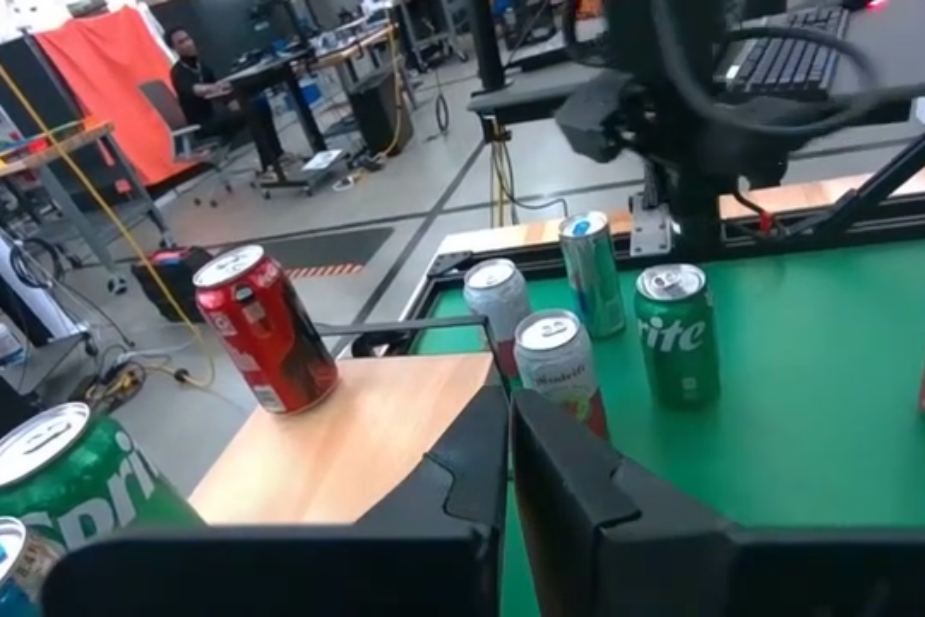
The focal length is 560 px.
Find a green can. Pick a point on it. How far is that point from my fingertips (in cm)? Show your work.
Where the fingertips would meet: at (508, 410), depth: about 11.0 cm
Green can: at (675, 311), depth: about 45.1 cm
Forward = object depth - fingertip depth = 45.1 - 11.0 = 34.1 cm
Right of the fingertips: about 16.8 cm
Down from the fingertips: about -2.1 cm
Distance = sqrt(forward^2 + right^2 + down^2) = sqrt(34.1^2 + 16.8^2 + (-2.1)^2) = 38.1 cm
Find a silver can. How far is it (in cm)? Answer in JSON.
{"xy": [583, 228], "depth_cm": 57.0}
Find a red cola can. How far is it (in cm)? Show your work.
Position in the image: (249, 300)
Edge pixels: (218, 256), (315, 403)
Size in the image = sqrt((315 - 218)^2 + (403 - 256)^2) = 176 px
Physical size: about 12.8 cm
Distance from the camera = focal length * physical size / size in the image = 560 * 12.8 / 176 = 40.7 cm
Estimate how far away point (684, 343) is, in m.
0.466
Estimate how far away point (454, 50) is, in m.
5.632
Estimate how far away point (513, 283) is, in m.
0.560
